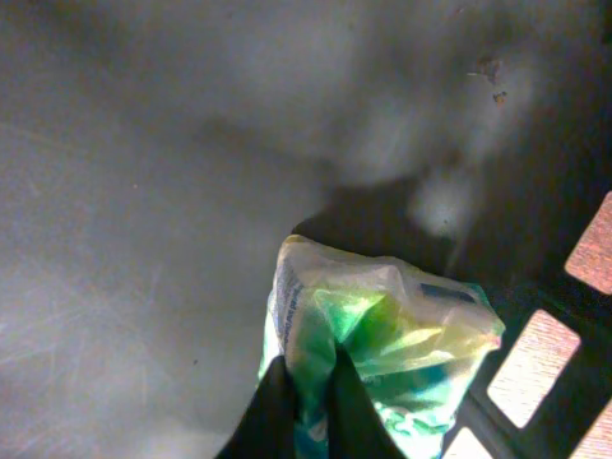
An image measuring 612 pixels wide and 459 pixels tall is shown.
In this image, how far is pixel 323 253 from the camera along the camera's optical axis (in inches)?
3.70

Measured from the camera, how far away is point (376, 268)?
9.3 centimetres

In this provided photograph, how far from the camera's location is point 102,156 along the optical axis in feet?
0.266

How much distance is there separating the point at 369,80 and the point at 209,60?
0.031 m

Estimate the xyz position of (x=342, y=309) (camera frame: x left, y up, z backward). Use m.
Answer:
(-0.008, -0.017, -0.086)

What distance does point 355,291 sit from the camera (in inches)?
3.43

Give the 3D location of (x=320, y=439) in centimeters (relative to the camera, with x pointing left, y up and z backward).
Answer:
(-0.3, -4.1, -8.0)

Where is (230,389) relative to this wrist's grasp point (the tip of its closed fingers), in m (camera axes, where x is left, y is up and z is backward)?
(0.021, -0.008, -0.012)

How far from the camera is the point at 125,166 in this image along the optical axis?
0.083 meters

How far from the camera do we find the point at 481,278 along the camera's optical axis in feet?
0.341

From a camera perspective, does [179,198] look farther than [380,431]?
Yes

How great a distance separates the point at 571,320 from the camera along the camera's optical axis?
87mm

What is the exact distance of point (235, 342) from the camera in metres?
0.102

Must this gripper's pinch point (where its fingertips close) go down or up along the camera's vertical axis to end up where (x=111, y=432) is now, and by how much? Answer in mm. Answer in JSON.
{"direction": "down", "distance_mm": 18}

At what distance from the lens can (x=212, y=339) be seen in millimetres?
101

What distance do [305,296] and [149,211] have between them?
0.121 feet

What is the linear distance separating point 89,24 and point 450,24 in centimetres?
6.8

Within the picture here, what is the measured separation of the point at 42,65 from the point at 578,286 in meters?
0.115

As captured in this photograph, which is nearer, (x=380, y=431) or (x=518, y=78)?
(x=380, y=431)

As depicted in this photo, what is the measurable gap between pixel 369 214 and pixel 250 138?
32 millimetres

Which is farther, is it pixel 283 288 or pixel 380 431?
pixel 283 288

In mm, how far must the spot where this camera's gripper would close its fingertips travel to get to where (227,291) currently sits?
28

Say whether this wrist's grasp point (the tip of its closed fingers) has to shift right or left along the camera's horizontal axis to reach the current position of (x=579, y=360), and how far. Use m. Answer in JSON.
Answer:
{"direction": "right", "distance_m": 0.056}

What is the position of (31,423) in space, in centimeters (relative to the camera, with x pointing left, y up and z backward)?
(6.6, -4.7, -10.1)

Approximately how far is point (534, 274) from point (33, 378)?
12.0cm
